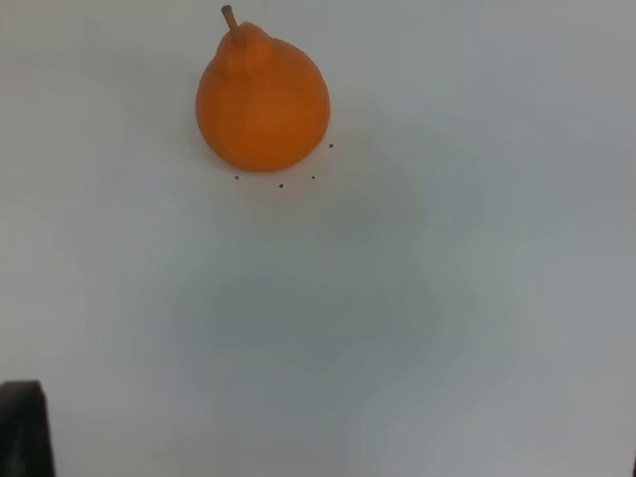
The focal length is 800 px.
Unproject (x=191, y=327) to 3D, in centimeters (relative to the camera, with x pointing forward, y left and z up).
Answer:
(43.1, 6.8, -4.7)

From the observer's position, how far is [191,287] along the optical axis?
44.7cm

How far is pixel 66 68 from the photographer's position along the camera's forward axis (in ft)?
1.870

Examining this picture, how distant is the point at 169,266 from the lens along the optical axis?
0.457 metres

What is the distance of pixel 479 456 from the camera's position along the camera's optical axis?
38.2 centimetres

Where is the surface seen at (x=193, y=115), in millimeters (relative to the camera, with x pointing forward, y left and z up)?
(539, 83, 82)

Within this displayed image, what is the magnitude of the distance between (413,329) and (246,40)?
187 mm

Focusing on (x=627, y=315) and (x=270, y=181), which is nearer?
(x=627, y=315)

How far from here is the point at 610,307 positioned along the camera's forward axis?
43.5 centimetres

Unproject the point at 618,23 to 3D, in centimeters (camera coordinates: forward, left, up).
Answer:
(60.0, -22.2, 16.0)

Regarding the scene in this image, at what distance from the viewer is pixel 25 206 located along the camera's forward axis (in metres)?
0.487

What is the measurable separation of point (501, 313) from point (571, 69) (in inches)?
8.73

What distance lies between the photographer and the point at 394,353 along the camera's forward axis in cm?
41.8

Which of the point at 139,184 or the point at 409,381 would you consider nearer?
the point at 409,381

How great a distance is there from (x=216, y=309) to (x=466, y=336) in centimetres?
13.4

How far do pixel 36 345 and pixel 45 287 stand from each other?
3.8 centimetres

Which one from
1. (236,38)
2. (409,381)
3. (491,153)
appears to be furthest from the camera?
(491,153)

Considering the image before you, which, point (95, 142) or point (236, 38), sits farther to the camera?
point (95, 142)

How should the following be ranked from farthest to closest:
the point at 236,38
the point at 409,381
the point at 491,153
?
the point at 491,153, the point at 236,38, the point at 409,381

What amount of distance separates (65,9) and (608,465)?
491mm

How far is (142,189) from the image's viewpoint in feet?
1.625

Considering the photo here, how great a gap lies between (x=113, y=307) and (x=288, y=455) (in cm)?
13.0

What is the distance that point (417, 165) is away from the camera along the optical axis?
506 millimetres
